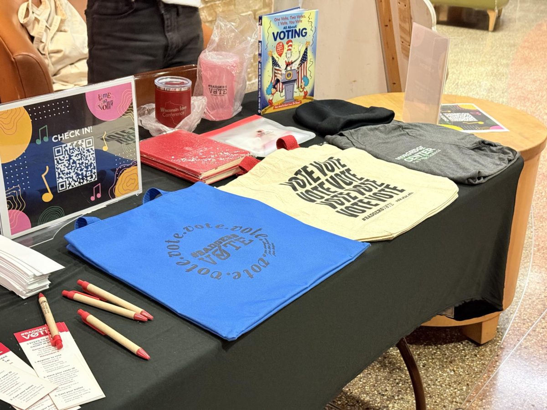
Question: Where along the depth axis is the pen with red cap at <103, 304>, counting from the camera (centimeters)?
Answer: 132

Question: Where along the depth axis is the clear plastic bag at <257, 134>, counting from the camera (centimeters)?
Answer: 185

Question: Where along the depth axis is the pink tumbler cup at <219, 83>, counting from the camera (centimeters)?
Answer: 193

